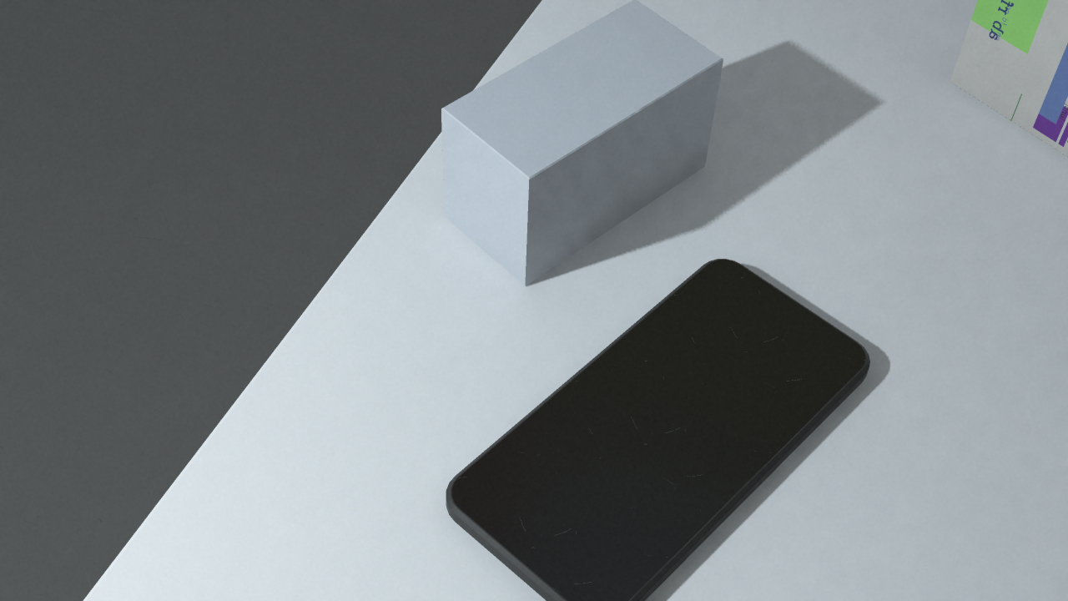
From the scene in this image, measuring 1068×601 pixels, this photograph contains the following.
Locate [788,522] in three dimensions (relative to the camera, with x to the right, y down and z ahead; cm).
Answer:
(8.6, 7.5, 46.7)

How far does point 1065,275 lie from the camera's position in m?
0.543

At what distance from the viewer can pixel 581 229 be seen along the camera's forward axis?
1.753ft

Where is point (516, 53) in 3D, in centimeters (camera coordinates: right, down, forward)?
(-0.8, -11.1, 61.9)

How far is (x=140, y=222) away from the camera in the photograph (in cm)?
155.7

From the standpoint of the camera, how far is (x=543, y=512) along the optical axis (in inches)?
17.99

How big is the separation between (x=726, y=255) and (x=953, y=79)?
152 mm

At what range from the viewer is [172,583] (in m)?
0.446

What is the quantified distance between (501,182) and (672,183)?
0.301 feet

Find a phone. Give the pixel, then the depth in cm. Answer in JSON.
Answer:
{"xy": [657, 438], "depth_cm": 47.7}

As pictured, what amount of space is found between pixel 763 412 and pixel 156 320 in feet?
3.585

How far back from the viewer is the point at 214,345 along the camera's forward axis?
1.448 m

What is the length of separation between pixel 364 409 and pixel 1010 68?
0.310 m

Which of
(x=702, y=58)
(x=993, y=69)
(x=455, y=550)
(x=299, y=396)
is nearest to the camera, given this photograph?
(x=455, y=550)

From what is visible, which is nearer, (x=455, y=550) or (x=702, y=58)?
(x=455, y=550)

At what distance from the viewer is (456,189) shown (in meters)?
0.532

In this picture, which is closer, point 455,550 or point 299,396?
point 455,550

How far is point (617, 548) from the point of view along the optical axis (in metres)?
0.449
